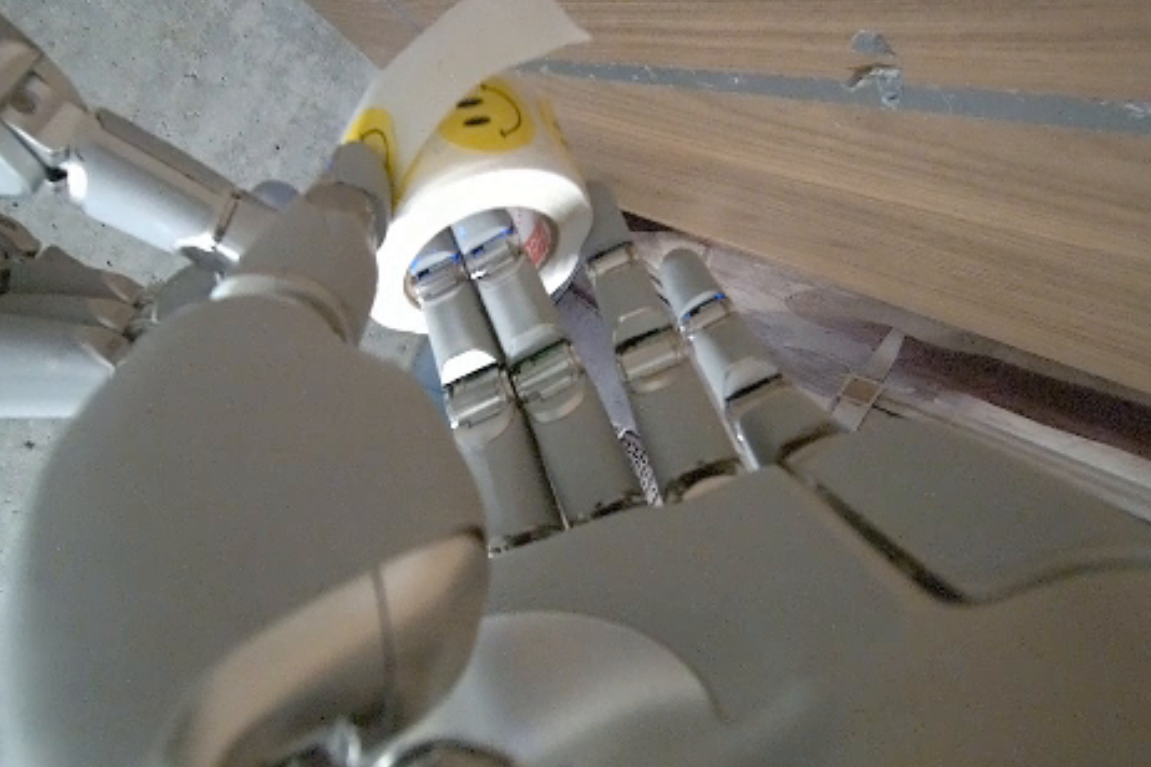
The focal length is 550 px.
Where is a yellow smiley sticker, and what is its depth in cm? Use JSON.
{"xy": [484, 125], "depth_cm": 13.9}
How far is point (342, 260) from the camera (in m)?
0.10
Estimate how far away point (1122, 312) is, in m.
0.30
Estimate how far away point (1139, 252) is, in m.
0.25
